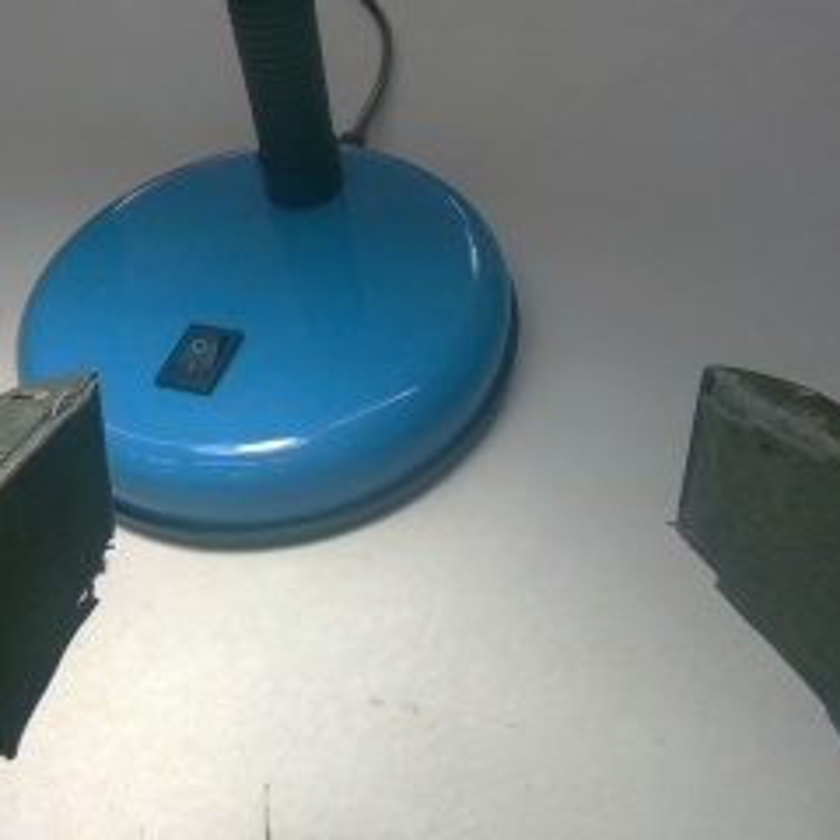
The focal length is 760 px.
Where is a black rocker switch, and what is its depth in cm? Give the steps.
Position in the image: (201, 351)
Opposite edges: (179, 389), (218, 331)
Span in the image = sqrt((218 - 179)**2 + (389 - 331)**2) = 70 px
Physical span ~ 1.8 cm
Distance from the camera = focal length * physical span / span in the image = 760 * 1.8 / 70 = 19.5 cm
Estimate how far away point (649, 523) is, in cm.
17.3
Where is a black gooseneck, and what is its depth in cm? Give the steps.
Position in the image: (281, 85)
Opposite edges: (251, 108), (327, 93)
Span in the image = sqrt((327 - 251)**2 + (108 - 93)**2) = 77 px
Physical span ~ 2.1 cm
Distance from the camera = focal length * physical span / span in the image = 760 * 2.1 / 77 = 20.7 cm
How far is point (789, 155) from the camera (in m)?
0.252
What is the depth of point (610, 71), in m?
0.296
